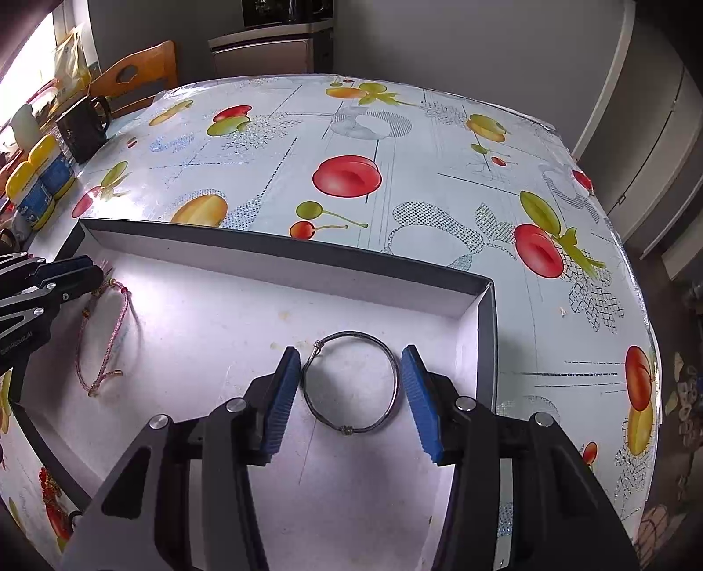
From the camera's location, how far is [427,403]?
78 millimetres

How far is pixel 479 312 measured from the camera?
0.114 metres

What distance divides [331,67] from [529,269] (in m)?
1.209

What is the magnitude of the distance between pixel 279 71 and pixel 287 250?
939mm

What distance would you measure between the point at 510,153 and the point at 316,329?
11.50 inches

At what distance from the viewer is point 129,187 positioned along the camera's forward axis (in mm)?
207

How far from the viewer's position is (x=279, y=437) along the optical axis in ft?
0.250

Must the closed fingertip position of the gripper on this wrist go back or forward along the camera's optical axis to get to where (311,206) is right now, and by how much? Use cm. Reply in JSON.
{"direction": "forward", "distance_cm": 5.5}

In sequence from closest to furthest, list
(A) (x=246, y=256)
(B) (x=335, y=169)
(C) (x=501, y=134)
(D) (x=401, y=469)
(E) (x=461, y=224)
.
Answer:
(D) (x=401, y=469)
(A) (x=246, y=256)
(E) (x=461, y=224)
(B) (x=335, y=169)
(C) (x=501, y=134)

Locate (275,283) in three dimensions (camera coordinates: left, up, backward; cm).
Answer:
(4.1, 0.2, -14.8)

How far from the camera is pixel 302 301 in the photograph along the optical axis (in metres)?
0.144

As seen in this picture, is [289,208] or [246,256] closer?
[246,256]

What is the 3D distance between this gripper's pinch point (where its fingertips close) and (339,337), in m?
0.014

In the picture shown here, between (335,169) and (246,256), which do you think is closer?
(246,256)

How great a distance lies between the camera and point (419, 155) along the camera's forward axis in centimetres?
22.3

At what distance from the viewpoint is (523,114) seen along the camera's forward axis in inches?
12.40

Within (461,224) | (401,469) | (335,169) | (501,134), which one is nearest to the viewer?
(401,469)

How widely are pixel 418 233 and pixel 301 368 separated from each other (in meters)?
0.114

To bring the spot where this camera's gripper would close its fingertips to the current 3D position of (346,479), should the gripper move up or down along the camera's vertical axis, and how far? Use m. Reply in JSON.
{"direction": "down", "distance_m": 0.050}

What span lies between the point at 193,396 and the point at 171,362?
25mm

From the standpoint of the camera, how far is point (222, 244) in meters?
0.129

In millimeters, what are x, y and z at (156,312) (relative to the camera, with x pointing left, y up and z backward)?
(119, -15, -137)

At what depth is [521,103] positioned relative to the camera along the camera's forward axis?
0.832 m

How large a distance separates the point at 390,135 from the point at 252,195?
0.151m

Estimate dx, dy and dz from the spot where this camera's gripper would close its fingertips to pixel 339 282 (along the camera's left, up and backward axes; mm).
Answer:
(5, 39, -6)

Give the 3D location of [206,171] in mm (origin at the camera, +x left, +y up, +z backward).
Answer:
(131, 107, -209)

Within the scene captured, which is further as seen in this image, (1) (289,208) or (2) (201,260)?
(1) (289,208)
